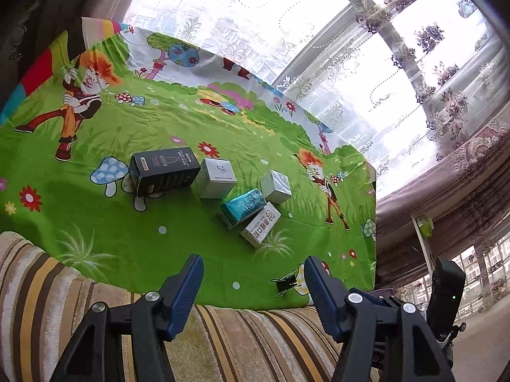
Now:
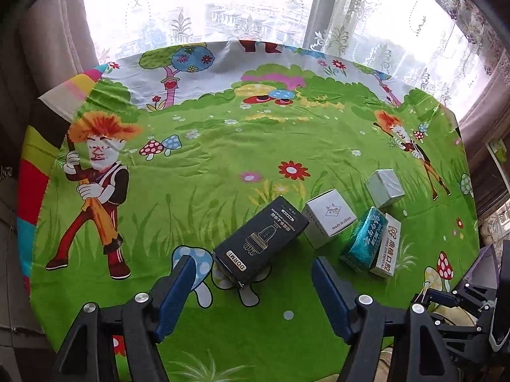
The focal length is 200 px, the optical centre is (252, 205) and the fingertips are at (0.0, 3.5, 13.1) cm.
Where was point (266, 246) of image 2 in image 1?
[166, 165]
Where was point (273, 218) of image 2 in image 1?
[178, 154]
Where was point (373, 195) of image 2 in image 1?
[263, 187]
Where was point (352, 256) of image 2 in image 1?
[225, 207]
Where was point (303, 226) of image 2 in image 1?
[195, 167]
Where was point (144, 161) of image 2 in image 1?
[115, 102]
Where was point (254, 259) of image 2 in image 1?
[155, 168]
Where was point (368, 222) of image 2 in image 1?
[247, 194]
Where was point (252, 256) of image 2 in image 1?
[155, 166]
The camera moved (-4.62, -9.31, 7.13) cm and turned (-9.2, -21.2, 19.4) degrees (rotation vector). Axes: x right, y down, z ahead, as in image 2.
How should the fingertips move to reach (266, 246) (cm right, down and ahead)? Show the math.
Same point in image 1: (166, 165)
Lens distortion: small
Corrected for the turn = (166, 165) rotated by (9.2, 21.2, -19.4) degrees = (229, 154)
Shift in y = 154 - 246 = -92 px
Pixels from centre = 154 - 205 = -51 px
Depth = (focal length * move down - pixels from centre * move ahead) / shift = (200 * (-9.31) - (-51) * 7.13) / (-92) = (-1862 - (-363.63)) / (-92) = -1498.37 / (-92) = 16.3 cm
Right of the camera: about 1.2 cm
Down from the camera: about 3.5 cm
Offset = (right, down, depth) - fingertips = (1.2, 3.5, 16.3) - (0.0, 3.5, 13.1) = (1.2, 0.0, 3.2) cm
Between the fingers? no
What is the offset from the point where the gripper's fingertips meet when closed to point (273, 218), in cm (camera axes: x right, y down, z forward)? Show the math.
Same point in image 1: (178, 154)
Lens distortion: small
Corrected for the turn = (178, 154) rotated by (9.2, 21.2, -19.4) degrees = (235, 139)
Shift in y = 139 - 218 = -79 px
Pixels from centre = 139 - 205 = -66 px
Depth = (focal length * move down - pixels from centre * move ahead) / shift = (200 * (-9.31) - (-66) * 7.13) / (-79) = (-1862 - (-470.58)) / (-79) = -1391.42 / (-79) = 17.6 cm
Right of the camera = (x - centre x) * depth / focal length = (273 - 252) * 17.6 / 200 = 1.8 cm
Down from the camera = (y - centre y) * depth / focal length = (218 - 205) * 17.6 / 200 = 1.1 cm
Offset = (right, down, depth) - fingertips = (1.8, 1.1, 17.6) - (0.0, 3.5, 13.1) = (1.8, -2.4, 4.5) cm
Between the fingers? no
